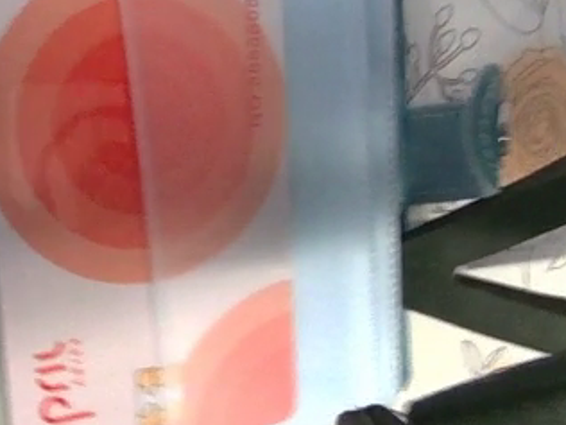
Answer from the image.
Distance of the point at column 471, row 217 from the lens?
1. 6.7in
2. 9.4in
1. 6.7in
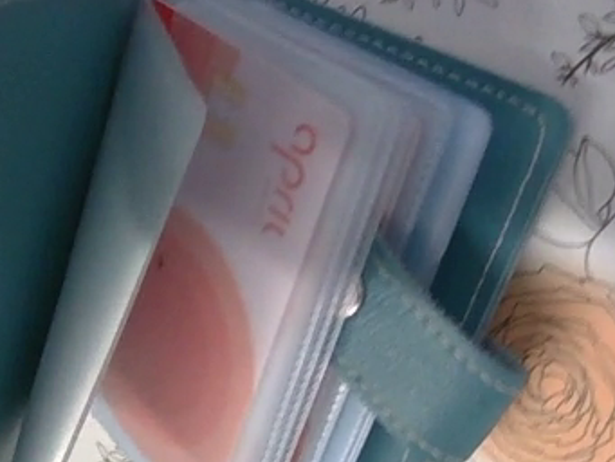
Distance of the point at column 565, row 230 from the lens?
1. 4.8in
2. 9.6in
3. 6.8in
1. 4.8in
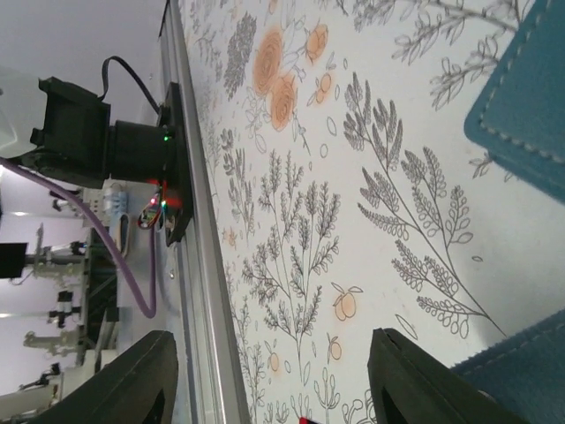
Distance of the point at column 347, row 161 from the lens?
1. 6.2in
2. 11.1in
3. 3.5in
1. 6.2in
